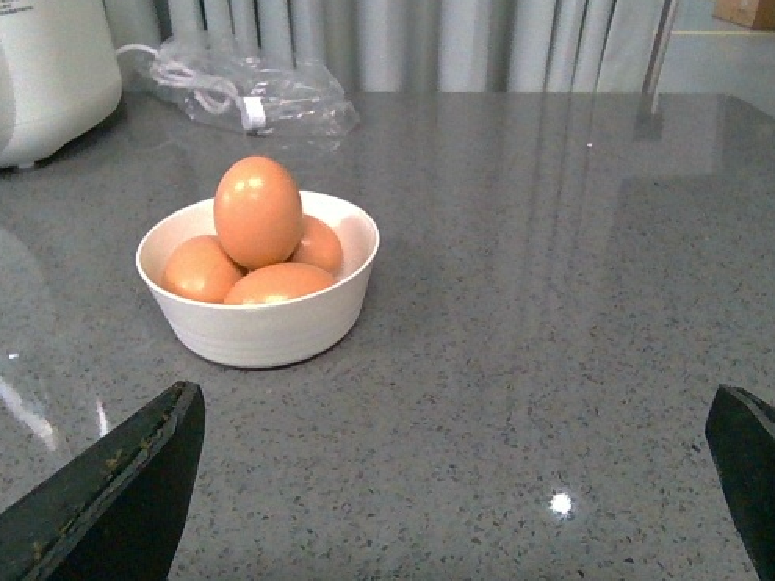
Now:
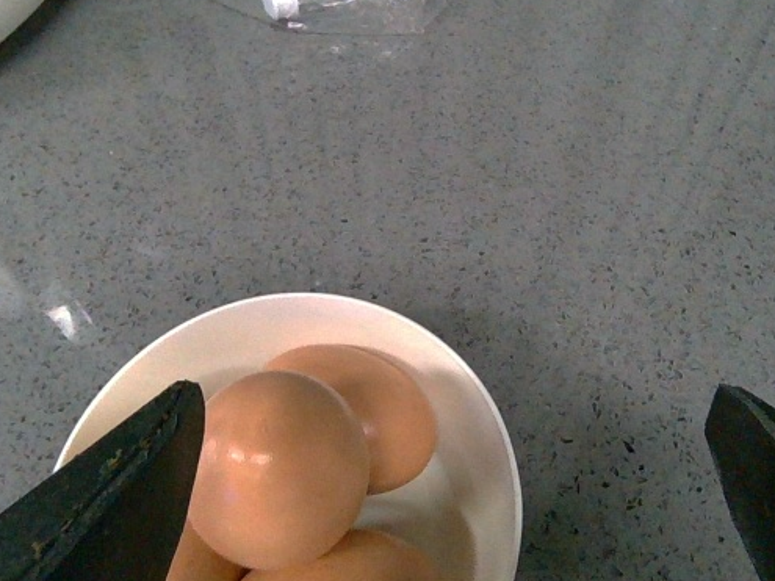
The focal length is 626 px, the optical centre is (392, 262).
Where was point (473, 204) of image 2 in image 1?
[374, 199]
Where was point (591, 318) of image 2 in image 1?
[441, 237]
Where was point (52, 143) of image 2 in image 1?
[107, 185]
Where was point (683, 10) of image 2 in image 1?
[512, 122]
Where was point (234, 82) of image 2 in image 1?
[223, 159]
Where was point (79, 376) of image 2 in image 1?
[133, 268]
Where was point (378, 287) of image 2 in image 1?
hidden
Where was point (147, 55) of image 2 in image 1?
[166, 149]
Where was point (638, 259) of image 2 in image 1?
[472, 215]
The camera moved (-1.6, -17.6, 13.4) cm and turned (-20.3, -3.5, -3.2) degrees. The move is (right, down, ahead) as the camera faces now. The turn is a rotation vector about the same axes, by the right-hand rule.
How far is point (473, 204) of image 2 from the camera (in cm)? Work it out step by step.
Same point in image 1: (374, 199)
Lens distortion: small
Corrected for the turn = (374, 199) rotated by (20.3, 3.5, 3.2) degrees = (423, -44)
Shift in y = -44 - 204 = -248 px
Pixels from centre = -44 - 262 = -306 px
Depth = (focal length * move down - pixels from centre * move ahead) / shift = (626 * (-17.6) - (-306) * 13.4) / (-248) = (-11017.6 - (-4100.4)) / (-248) = -6917.2 / (-248) = 27.9 cm
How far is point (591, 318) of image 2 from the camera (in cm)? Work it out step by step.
Same point in image 1: (441, 237)
Lens distortion: small
Corrected for the turn = (441, 237) rotated by (20.3, 3.5, 3.2) degrees = (494, 5)
Shift in y = 5 - 318 = -313 px
Pixels from centre = 5 - 262 = -257 px
Depth = (focal length * move down - pixels from centre * move ahead) / shift = (626 * (-17.6) - (-257) * 13.4) / (-313) = (-11017.6 - (-3443.8)) / (-313) = -7573.8 / (-313) = 24.2 cm
